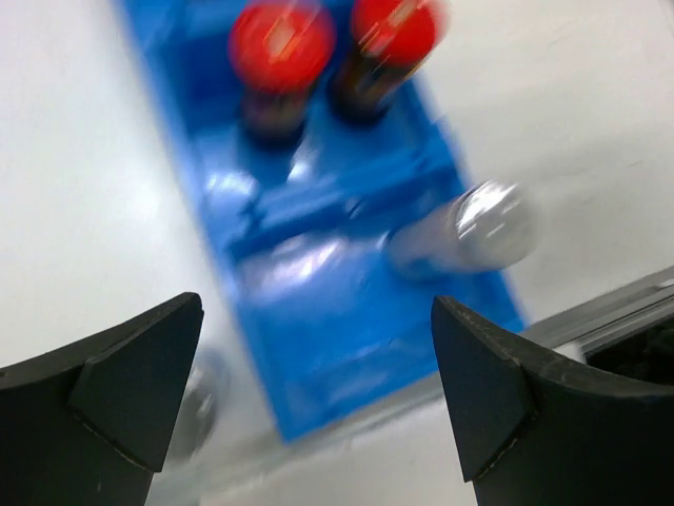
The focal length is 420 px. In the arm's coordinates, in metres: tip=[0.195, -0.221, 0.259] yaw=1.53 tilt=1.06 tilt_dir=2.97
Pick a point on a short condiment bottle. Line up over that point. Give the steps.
Short condiment bottle: pixel (281, 42)
Where the gripper would land: (262, 315)
Offset right in the image: about -0.004 m
Offset up in the image: about 0.178 m
Image right, in the arm's axes = (cos(yaw), sin(yaw)) = (cos(1.53), sin(1.53)) = (0.041, 0.999)
Image up, in the arm's axes = (-sin(yaw), cos(yaw)) = (-0.999, 0.041)
Move = offset right * image right + offset up * image up = -0.004 * (0.041, 0.999) + 0.178 * (-0.999, 0.041) = (-0.178, 0.003) m
Goal = tip + move = (0.195, -0.221) + (-0.178, 0.003) = (0.017, -0.218) m
Length of the move = sqrt((-0.178)^2 + 0.003^2) = 0.178 m
Lined up before moving (within 0.02 m)? 0.178 >= 0.02, so no
